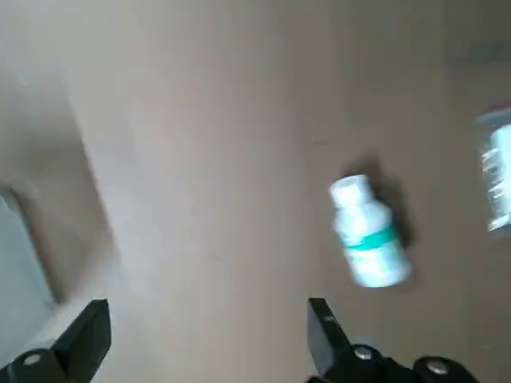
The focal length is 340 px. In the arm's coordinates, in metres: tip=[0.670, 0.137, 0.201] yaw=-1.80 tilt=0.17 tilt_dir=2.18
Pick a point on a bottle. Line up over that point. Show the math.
Bottle: pixel (365, 227)
Where the gripper would land: (243, 191)
Gap right in the picture ≈ 0.110 m
Gap up in the picture ≈ -0.021 m
Picture right, in the arm's axes = (cos(yaw), sin(yaw)) = (cos(-1.80), sin(-1.80)) = (-0.227, -0.974)
Picture up, in the arm's axes = (-sin(yaw), cos(yaw)) = (0.974, -0.227)
Move = gap right × picture right + gap up × picture up = 0.110 × (-0.227, -0.974) + (-0.021) × (0.974, -0.227) = (-0.045, -0.102) m
Target = tip + move = (0.670, 0.137) + (-0.045, -0.102) = (0.625, 0.035) m
Length of the move = √((-0.045)² + (-0.102)²) = 0.111 m
Lined up already (within 0.02 m)? 0.111 ≥ 0.02, so no
